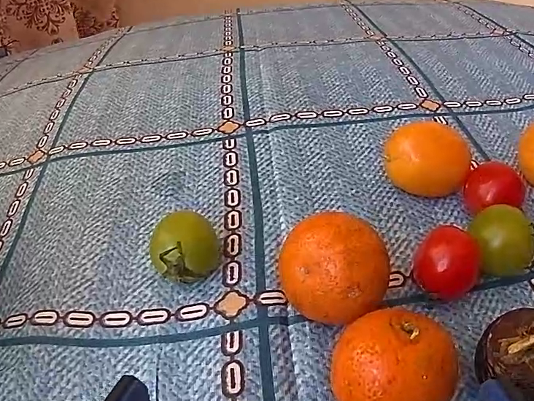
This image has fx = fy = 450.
Input: Is the green tomato seen at (183, 244)'s center x pixel coordinate less than the large orange seen at (394, 362)'s?
Output: Yes.
Input: Suppose the picture is spun 180°: on which side of the green tomato seen at (183, 244) does the large orange seen at (394, 362) land, right or left?
Output: Left.
